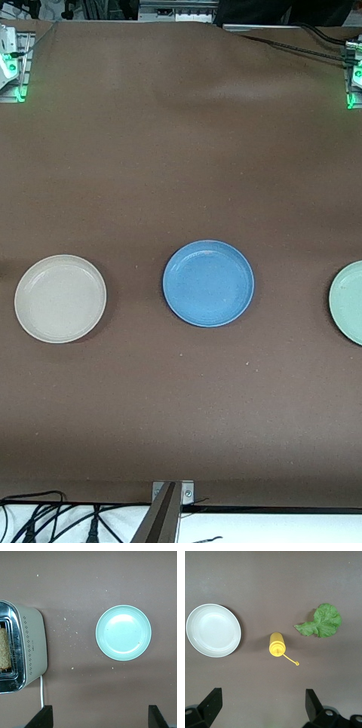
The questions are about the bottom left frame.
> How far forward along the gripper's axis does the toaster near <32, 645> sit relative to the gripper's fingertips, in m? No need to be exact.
Roughly 0.32m.
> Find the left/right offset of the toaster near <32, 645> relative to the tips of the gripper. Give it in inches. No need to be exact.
Roughly 9in to the left for the toaster near <32, 645>.
